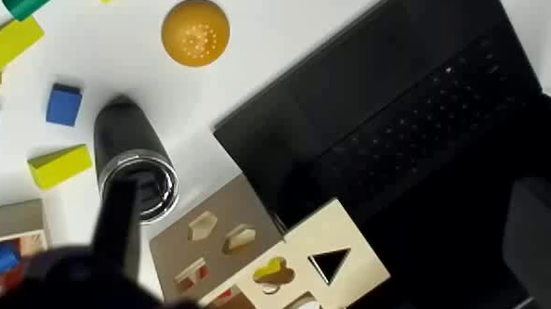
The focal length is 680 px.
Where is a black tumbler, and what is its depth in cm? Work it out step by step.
Position in the image: (132, 156)
Opposite edges: (99, 177), (162, 146)
Span in the image = sqrt((162 - 99)^2 + (177 - 146)^2) = 70 px
Actual span: about 6.6 cm
Depth = focal length * actual span / span in the image = 680 * 6.6 / 70 = 64.1 cm
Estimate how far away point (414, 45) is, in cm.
75.3
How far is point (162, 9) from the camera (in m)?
0.686
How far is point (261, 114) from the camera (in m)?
0.748
